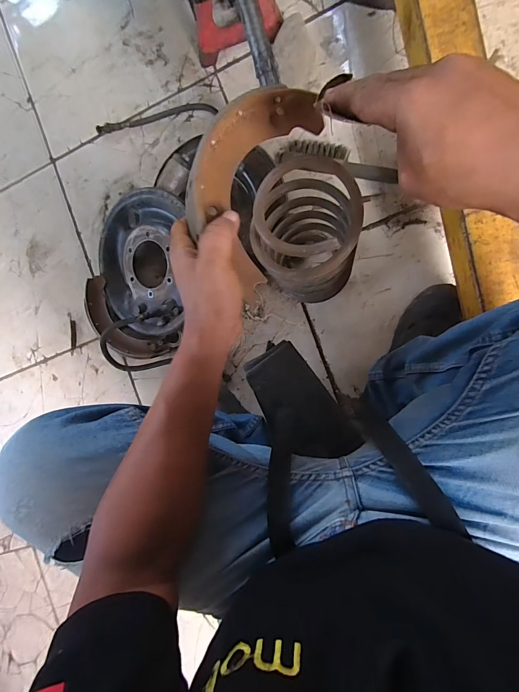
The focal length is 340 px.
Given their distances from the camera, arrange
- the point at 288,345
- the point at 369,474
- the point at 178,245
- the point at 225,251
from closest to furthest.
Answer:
the point at 225,251 < the point at 178,245 < the point at 369,474 < the point at 288,345

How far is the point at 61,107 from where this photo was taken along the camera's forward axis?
0.746m

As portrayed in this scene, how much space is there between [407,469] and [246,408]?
0.417 m

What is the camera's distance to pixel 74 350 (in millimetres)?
776

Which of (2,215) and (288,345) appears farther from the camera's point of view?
(2,215)

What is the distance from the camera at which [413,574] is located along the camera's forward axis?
0.251 metres

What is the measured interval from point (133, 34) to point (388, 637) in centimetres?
101.2

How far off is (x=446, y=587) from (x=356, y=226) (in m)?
0.335

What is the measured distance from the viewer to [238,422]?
589mm

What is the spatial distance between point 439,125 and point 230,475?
344 mm

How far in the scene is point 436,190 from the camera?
208 millimetres

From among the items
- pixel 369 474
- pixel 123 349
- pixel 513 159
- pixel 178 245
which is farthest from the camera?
pixel 123 349

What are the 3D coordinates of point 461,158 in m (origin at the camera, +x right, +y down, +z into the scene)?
(0.111, -0.103, 0.189)

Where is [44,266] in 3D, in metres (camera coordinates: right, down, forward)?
(-0.485, -0.179, 0.772)

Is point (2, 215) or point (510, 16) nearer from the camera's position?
point (510, 16)

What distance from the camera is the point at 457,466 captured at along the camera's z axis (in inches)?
12.44

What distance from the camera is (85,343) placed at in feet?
2.555

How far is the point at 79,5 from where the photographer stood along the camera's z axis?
71.8cm

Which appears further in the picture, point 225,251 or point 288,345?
point 288,345

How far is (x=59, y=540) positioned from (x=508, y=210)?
41.7 centimetres

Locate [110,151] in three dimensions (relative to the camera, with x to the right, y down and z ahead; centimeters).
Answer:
(-31.8, -41.6, 73.2)

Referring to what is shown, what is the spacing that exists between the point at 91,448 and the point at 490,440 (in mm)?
357

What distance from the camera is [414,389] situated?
1.599 feet
